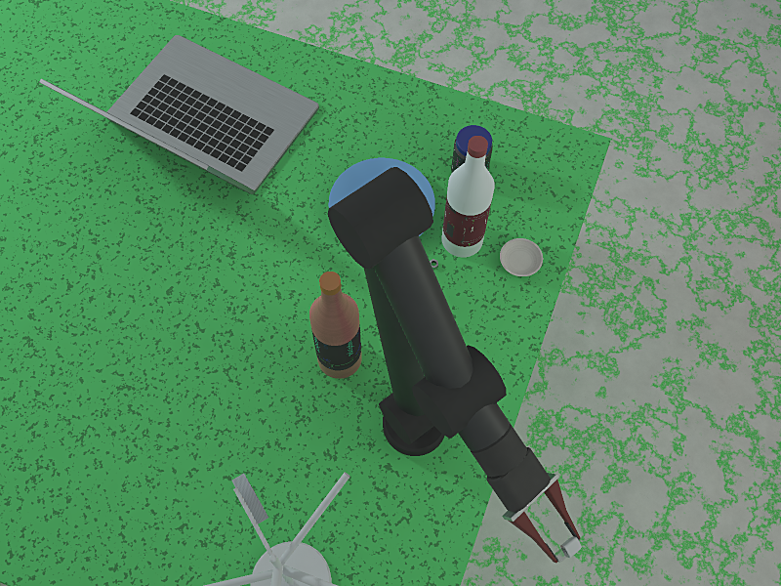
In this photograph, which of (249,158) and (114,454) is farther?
(249,158)

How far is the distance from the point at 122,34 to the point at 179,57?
0.471 ft

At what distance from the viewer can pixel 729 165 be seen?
8.291 feet

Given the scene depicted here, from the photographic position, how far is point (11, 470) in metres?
1.433

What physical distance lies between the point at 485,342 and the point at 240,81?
720 millimetres

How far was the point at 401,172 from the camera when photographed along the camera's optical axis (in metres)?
0.971

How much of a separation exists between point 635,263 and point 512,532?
31.78 inches

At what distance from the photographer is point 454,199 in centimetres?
144.7

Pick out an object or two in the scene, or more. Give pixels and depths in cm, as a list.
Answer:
- plug (568,549): 114.2 cm
- bottle (336,329): 132.6 cm

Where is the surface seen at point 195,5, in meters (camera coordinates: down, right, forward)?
(-0.901, -0.610, 2.770)

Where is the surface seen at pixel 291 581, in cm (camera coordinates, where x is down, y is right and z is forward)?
(43.0, -14.8, 131.9)

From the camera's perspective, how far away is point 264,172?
166.5cm

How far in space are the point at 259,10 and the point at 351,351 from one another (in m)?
1.702

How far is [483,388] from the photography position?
1076 mm

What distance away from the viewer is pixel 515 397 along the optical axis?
1.490m

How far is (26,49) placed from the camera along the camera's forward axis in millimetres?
1802

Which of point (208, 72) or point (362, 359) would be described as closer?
point (362, 359)

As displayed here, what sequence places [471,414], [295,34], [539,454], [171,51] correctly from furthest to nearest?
[295,34], [539,454], [171,51], [471,414]
